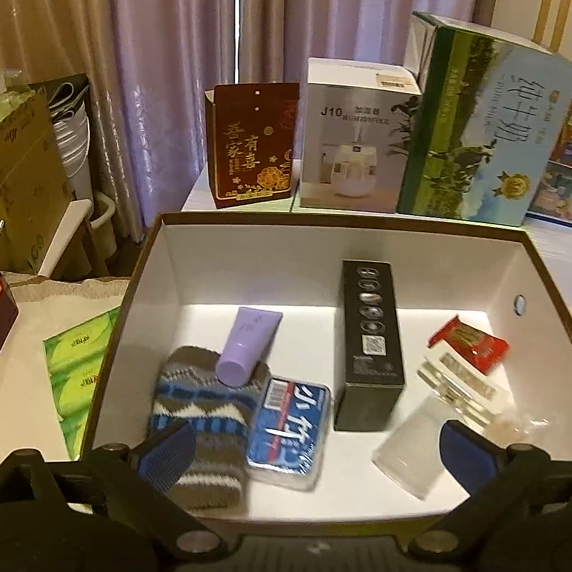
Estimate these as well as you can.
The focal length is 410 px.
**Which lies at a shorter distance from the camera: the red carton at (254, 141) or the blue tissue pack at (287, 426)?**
the blue tissue pack

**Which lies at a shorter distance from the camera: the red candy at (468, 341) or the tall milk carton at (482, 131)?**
the red candy

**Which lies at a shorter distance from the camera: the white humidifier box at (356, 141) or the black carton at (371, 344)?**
the black carton

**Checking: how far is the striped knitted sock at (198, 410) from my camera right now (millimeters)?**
306 mm

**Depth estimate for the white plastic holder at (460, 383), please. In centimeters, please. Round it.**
35 cm

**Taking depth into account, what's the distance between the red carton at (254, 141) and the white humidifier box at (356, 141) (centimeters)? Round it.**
13 cm

